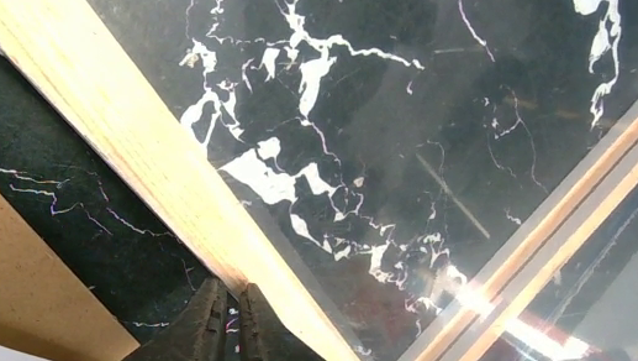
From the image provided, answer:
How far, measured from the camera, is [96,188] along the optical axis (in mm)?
127

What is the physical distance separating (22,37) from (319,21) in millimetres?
81

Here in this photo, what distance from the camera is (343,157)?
0.18m

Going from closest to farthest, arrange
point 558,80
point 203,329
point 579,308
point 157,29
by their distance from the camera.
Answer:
1. point 203,329
2. point 157,29
3. point 558,80
4. point 579,308

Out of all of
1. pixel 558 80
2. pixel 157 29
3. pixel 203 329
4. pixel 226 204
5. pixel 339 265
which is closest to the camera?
pixel 203 329

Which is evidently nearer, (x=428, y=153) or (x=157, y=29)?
(x=157, y=29)

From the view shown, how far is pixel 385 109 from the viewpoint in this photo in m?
0.18

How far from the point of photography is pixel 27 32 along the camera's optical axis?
0.330 ft

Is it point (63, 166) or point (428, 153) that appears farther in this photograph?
point (428, 153)

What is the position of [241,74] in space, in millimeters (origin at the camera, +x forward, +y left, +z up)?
(144, 21, 28)

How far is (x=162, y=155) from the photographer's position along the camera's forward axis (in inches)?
5.03

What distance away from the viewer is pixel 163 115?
126 mm

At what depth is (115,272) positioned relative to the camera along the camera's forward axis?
0.14m

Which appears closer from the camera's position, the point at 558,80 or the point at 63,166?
the point at 63,166

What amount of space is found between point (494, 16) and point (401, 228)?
0.271 ft

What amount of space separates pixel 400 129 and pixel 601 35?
0.401 ft

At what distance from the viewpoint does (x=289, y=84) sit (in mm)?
155

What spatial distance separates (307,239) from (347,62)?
59 mm

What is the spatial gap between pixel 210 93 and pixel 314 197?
55 mm

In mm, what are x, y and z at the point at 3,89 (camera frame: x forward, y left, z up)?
(105, 66, 19)

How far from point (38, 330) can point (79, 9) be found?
0.08 metres

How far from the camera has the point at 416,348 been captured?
10.14 inches

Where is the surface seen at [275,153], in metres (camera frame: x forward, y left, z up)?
(0.161, 0.013, 0.008)
